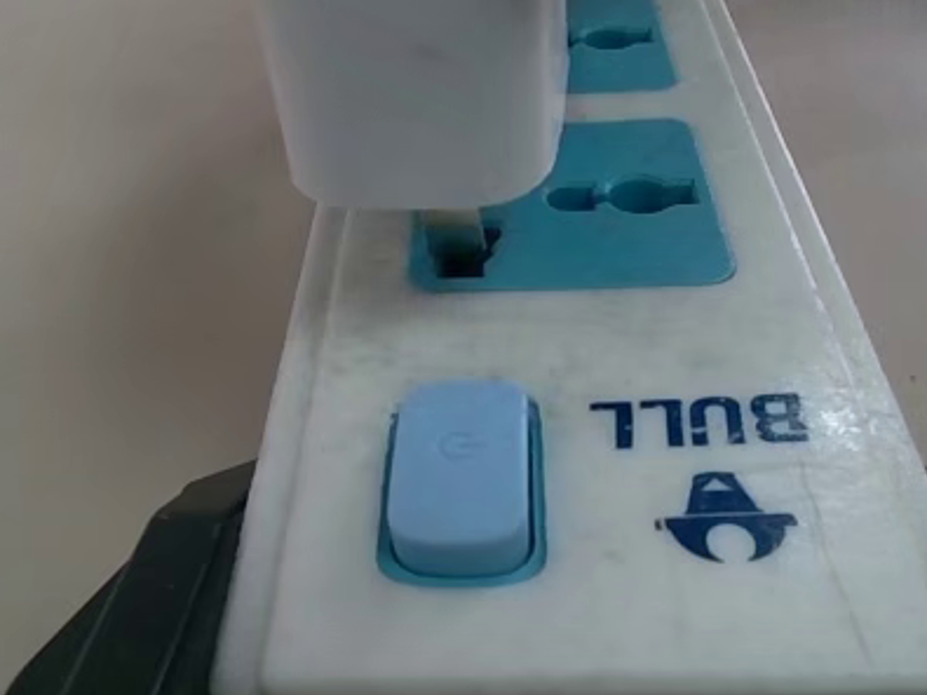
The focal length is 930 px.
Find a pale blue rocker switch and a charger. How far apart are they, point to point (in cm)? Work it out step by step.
Pale blue rocker switch: pixel (458, 480), depth ≈ 7.1 cm
Charger: pixel (411, 15), depth ≈ 6.8 cm
Difference across the image ≈ 3.5 cm
Depth difference = 7.1 − 6.8 = 0.3 cm
Straight-line distance = √(difference across the image² + depth difference²) = √(3.5² + 0.3²) = 3.5 cm
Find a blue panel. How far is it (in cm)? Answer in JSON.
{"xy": [573, 207], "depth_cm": 10.3}
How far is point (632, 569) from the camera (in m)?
0.069
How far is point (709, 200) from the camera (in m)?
0.097
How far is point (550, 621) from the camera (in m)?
0.066
